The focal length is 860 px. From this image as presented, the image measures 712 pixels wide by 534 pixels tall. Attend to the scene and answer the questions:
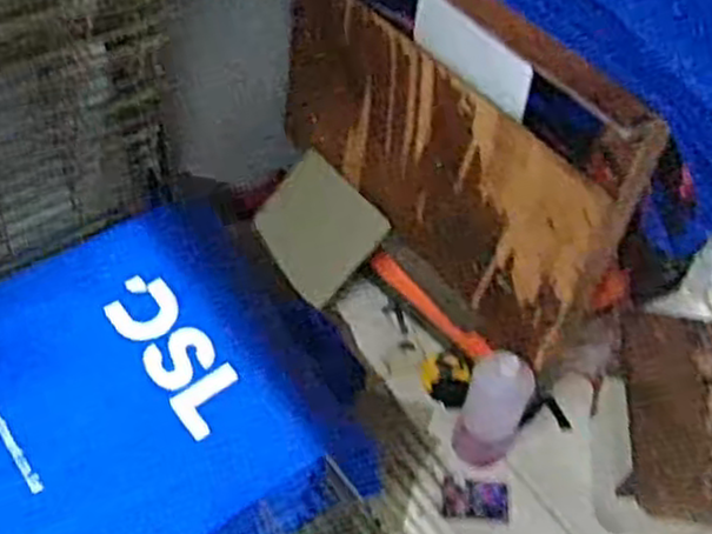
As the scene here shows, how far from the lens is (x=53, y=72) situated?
3.335ft

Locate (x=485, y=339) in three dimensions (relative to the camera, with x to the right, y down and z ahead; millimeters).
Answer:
(190, 106, 1272)

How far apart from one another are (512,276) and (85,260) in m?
0.57

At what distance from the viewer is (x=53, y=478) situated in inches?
37.93

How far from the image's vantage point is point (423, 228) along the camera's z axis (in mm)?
1273

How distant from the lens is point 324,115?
133.8 centimetres

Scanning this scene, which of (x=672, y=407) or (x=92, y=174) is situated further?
(x=672, y=407)

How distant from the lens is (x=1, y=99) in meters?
1.00

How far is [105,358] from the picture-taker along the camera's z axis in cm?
107.1

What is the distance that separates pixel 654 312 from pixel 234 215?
0.67m

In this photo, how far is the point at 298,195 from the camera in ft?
4.56

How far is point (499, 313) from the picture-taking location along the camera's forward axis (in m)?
1.22

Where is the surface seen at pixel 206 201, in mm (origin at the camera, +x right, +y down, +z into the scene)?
(-216, -95, 1229)

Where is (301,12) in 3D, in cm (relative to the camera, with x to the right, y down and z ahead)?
(-8.2, -38.4, 128.8)

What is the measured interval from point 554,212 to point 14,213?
66.5cm

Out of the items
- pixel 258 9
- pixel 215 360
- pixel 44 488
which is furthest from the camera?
pixel 258 9

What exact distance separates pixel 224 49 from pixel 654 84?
2.428 feet

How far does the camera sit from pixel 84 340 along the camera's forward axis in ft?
3.55

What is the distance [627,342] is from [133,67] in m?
0.84

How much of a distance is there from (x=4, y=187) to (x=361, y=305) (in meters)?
0.63

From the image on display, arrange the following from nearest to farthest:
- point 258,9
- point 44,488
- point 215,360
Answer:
point 44,488
point 215,360
point 258,9

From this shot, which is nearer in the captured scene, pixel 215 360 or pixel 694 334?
pixel 215 360
